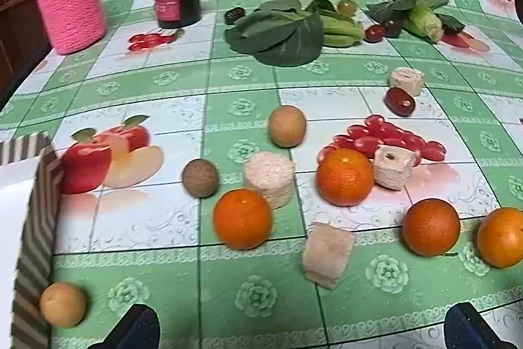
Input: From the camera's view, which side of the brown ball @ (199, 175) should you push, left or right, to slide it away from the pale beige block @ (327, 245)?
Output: right
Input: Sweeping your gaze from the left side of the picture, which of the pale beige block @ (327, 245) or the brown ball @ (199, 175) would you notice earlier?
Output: the brown ball
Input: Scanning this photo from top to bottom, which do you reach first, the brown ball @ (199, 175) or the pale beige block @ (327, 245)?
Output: the brown ball
